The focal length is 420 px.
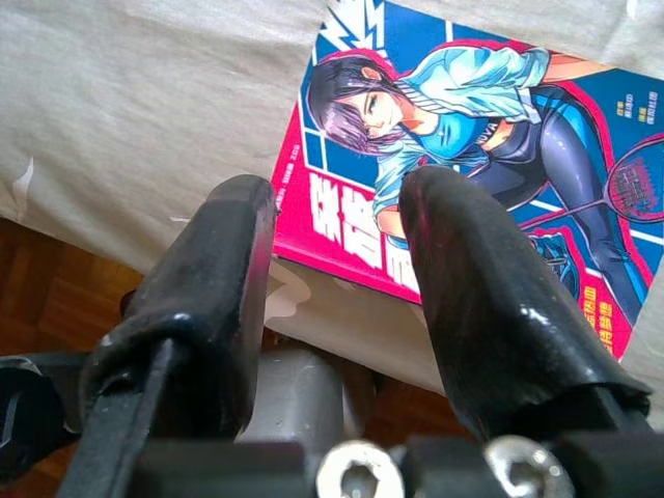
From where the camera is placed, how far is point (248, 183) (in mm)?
89

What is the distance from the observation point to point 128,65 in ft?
0.79

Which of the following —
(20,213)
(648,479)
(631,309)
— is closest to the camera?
(648,479)

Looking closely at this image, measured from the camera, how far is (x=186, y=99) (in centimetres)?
23.8

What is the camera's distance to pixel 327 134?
231 millimetres

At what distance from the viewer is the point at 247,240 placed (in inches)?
2.66

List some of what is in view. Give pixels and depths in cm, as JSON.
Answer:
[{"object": "racket", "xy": [635, 188], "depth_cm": 21.3}]

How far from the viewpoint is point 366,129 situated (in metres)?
0.23

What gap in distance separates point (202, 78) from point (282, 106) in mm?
49

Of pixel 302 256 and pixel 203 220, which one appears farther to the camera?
pixel 302 256

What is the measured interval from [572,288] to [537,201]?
0.05m

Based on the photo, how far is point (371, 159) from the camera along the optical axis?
22.9 centimetres

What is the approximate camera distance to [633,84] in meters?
0.21

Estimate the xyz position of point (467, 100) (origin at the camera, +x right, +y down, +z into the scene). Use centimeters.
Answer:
(7.6, -7.7, 22.1)

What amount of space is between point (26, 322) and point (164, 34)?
0.85 metres

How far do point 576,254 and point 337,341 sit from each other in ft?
0.48

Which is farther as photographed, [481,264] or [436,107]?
[436,107]

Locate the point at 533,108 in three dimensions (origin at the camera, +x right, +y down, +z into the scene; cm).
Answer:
(11.0, -7.2, 21.7)
